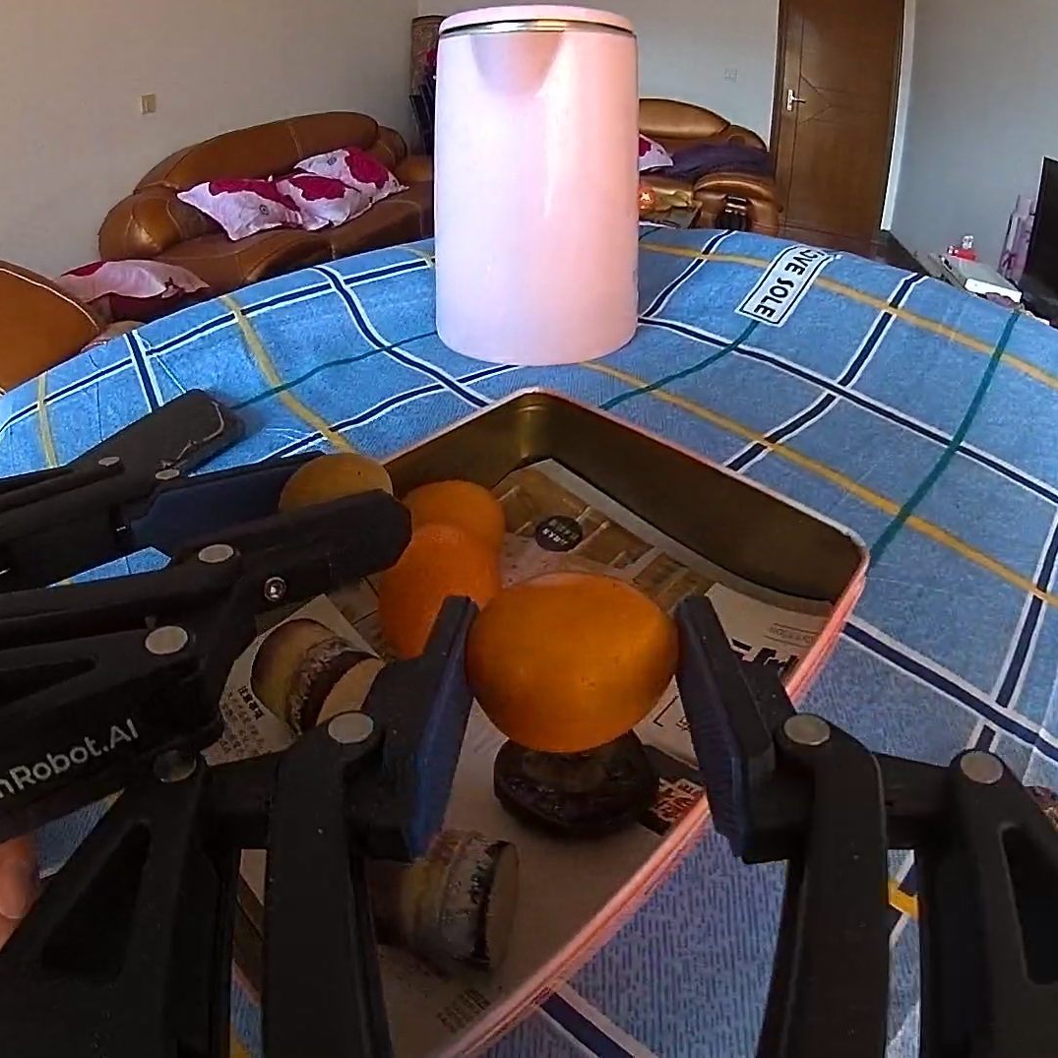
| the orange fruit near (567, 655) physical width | 4 centimetres |
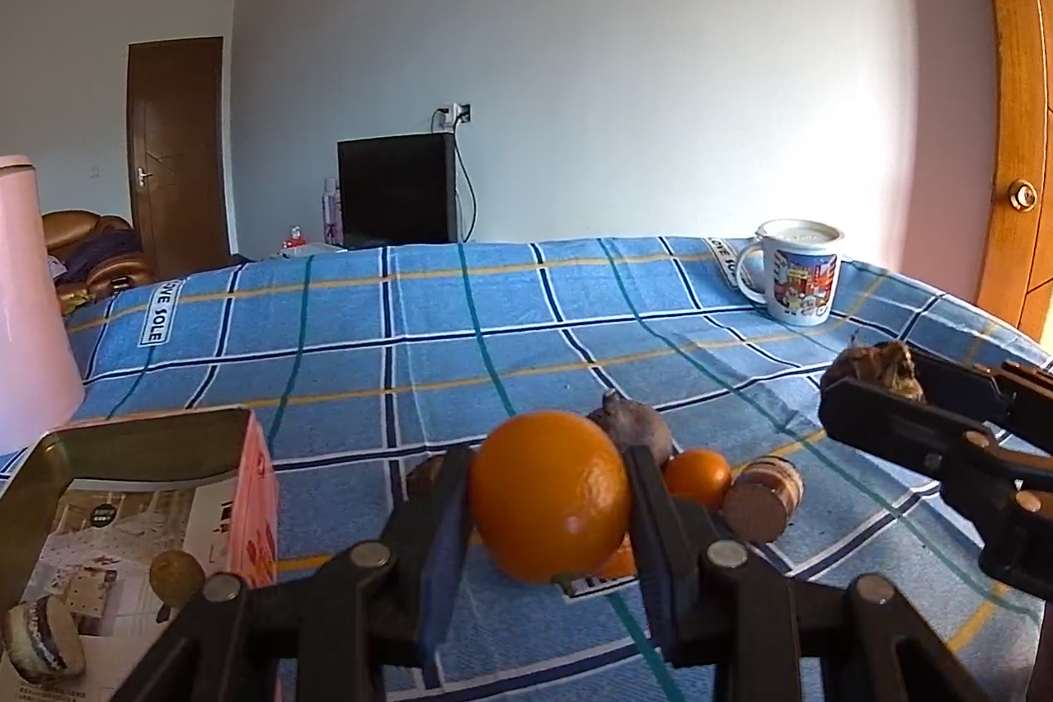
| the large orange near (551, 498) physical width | 3 centimetres |
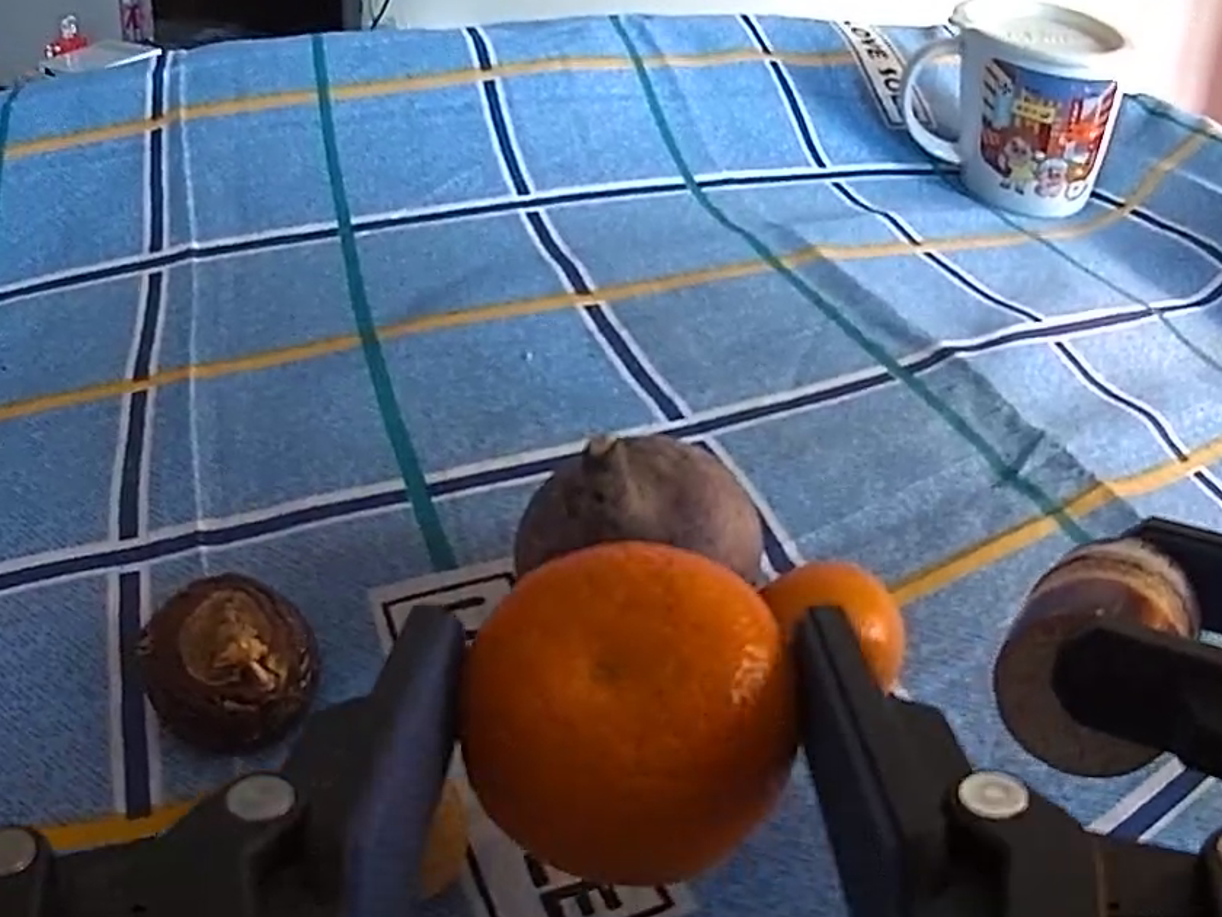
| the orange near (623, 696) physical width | 4 centimetres |
